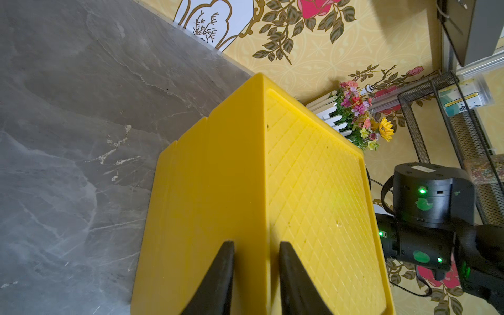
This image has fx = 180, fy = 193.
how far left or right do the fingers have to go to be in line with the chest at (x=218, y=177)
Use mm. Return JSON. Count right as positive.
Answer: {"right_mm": -24}
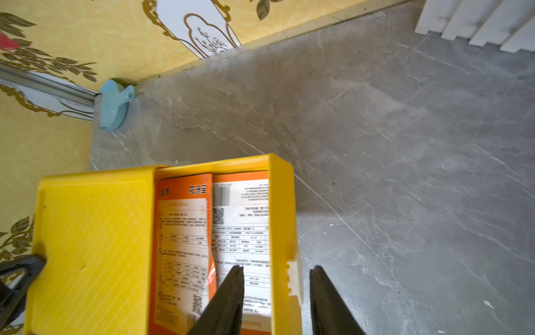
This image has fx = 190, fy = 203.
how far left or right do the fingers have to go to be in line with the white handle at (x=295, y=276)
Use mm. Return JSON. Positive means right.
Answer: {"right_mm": 17}
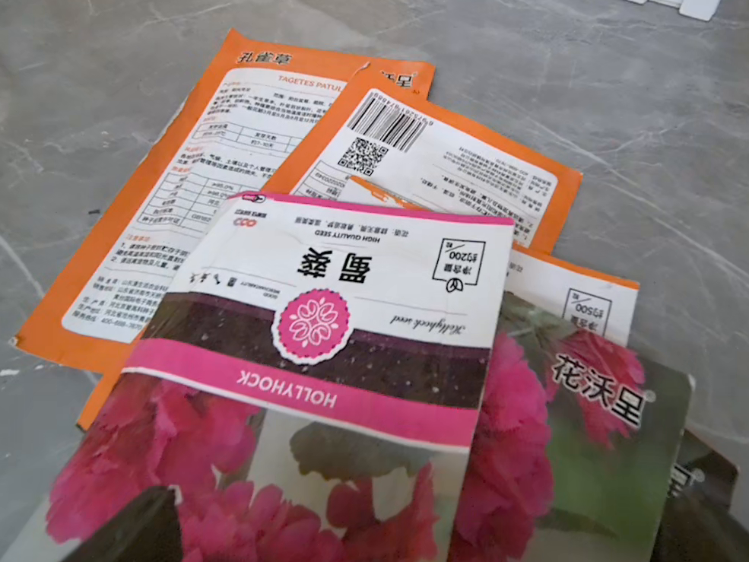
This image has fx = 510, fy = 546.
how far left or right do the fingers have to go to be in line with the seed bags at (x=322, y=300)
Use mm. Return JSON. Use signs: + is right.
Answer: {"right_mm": -29}
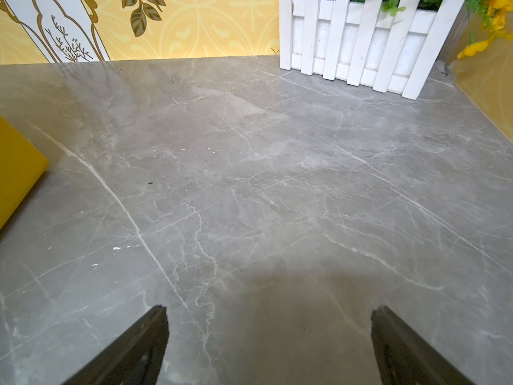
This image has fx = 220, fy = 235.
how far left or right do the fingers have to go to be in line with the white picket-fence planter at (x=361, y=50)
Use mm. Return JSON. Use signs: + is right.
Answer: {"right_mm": 120}
